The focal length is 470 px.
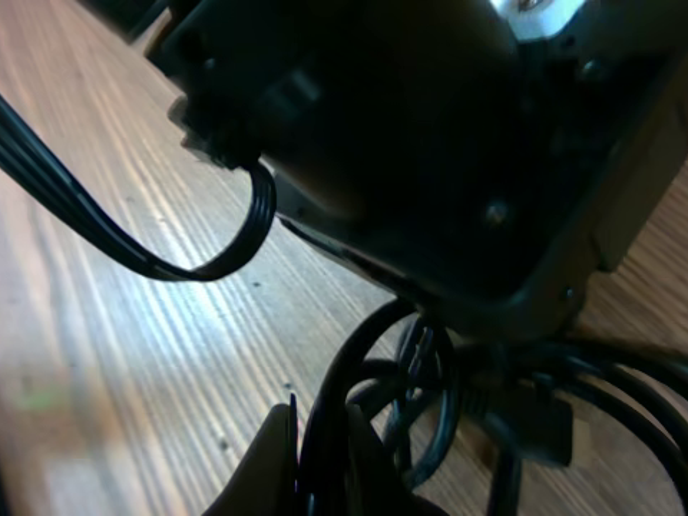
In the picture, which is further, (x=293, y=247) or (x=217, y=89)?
(x=293, y=247)

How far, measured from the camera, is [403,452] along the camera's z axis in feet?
0.584

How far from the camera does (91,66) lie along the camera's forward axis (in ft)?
1.101

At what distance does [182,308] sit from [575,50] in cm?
22.2

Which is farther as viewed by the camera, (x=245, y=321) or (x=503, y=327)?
(x=245, y=321)

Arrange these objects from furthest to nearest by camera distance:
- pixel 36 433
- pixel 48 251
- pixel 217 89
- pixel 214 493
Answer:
pixel 48 251, pixel 36 433, pixel 214 493, pixel 217 89

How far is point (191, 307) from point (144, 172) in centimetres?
9.9

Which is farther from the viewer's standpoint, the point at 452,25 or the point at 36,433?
the point at 36,433

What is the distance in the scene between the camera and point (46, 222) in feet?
1.068

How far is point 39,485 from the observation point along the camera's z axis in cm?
28.1

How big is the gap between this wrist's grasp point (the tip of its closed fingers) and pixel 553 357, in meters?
0.105

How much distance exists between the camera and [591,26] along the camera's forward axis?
89mm

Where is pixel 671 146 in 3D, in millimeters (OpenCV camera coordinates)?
(61, -21, 88)

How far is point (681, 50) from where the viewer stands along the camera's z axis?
0.247 ft

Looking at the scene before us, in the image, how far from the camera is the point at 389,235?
0.309 feet

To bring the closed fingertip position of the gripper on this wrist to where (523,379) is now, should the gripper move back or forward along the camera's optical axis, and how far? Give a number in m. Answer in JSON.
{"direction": "forward", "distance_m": 0.071}

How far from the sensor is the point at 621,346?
0.164m

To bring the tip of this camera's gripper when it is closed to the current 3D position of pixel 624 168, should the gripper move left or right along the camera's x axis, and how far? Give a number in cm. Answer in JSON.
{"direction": "right", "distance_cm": 5.2}

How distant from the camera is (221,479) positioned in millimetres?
224

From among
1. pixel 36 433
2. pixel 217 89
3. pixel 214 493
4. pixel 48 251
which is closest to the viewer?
pixel 217 89

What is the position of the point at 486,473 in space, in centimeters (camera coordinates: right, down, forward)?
(5.3, 8.0, 17.5)

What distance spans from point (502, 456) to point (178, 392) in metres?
0.164

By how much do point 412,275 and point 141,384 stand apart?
22.1cm

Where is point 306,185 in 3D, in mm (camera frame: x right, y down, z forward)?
(-8, -14, 90)

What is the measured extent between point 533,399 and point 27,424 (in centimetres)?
31.2

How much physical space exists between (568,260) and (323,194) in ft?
0.149

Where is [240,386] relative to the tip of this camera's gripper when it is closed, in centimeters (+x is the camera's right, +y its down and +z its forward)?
(-4.7, 2.9, 13.4)
